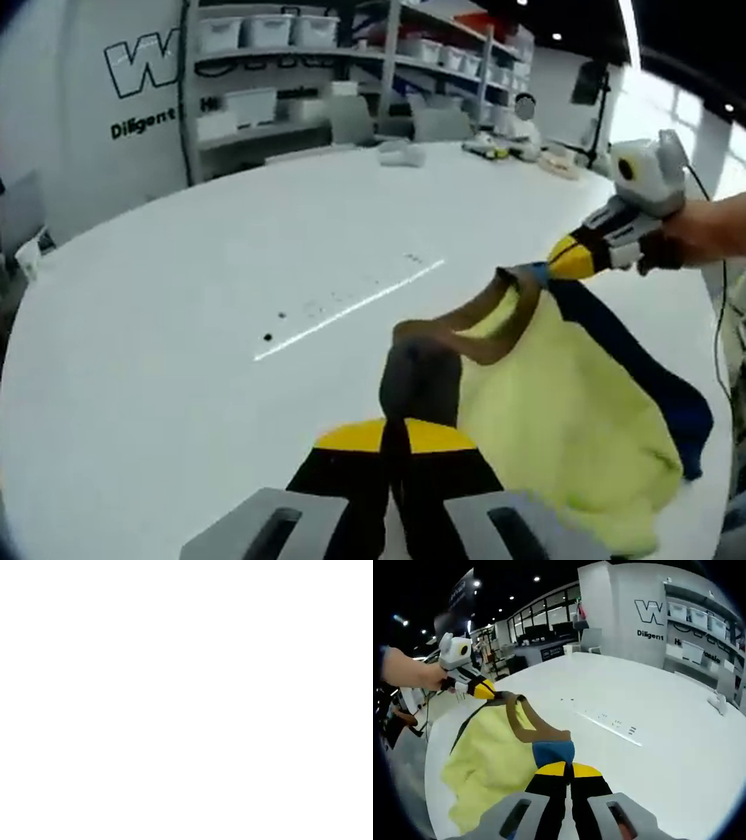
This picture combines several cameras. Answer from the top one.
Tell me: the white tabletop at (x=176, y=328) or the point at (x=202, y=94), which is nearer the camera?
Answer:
white tabletop at (x=176, y=328)
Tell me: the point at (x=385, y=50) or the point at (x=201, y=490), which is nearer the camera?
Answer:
point at (x=201, y=490)
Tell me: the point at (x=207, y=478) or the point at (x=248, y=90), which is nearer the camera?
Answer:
point at (x=207, y=478)
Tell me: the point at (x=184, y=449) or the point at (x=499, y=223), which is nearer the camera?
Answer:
point at (x=184, y=449)
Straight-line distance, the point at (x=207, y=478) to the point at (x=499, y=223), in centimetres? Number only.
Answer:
59.2
